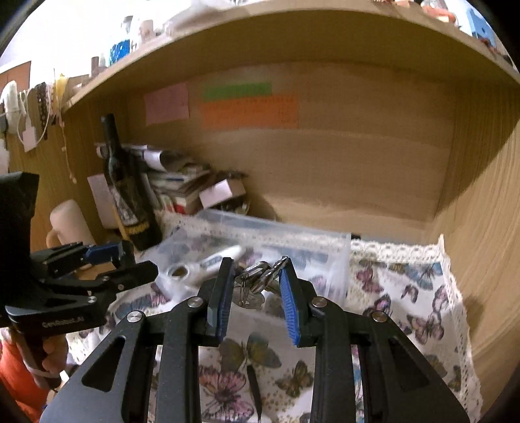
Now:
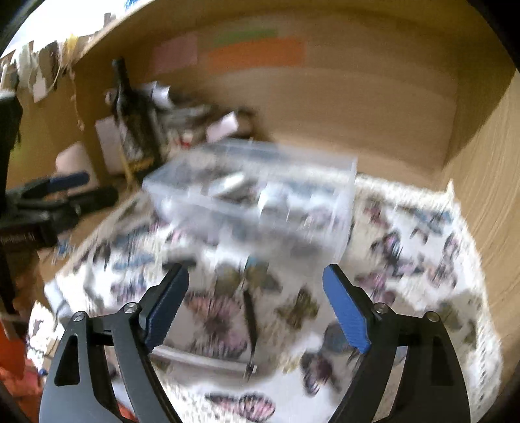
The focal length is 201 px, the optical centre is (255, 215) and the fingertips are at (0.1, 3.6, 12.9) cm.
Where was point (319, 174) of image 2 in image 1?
[313, 240]
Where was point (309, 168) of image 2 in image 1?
[303, 236]
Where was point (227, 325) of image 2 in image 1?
[235, 396]
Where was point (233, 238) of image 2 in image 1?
[234, 317]
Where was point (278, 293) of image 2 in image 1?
[278, 366]
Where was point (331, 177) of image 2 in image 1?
[325, 243]
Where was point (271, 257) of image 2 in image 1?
[270, 334]
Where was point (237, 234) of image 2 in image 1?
[237, 313]
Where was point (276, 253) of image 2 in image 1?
[275, 330]
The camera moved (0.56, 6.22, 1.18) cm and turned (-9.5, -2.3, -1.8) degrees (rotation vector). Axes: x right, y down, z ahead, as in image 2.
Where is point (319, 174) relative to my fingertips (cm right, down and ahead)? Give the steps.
Match in image 1: (313, 240)
Lens distortion: too large to triangulate
Depth ≈ 33.9 cm
Right of the camera ≈ 11.4 cm
Down from the camera ≈ -7.4 cm
From the fingertips = (right, down, depth) - fingertips = (11.4, -7.4, 33.9) - (0.1, 3.6, 12.9) = (11.3, -11.0, 21.0) cm
Between the fingers? no
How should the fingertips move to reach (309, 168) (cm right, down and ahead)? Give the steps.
Match in image 1: (303, 236)
Lens distortion: too large to triangulate
Depth ≈ 33.3 cm
Right of the camera ≈ 9.3 cm
Down from the camera ≈ -8.2 cm
From the fingertips = (right, down, depth) - fingertips = (9.3, -8.2, 33.3) - (0.1, 3.6, 12.9) = (9.2, -11.8, 20.4) cm
Between the fingers? no
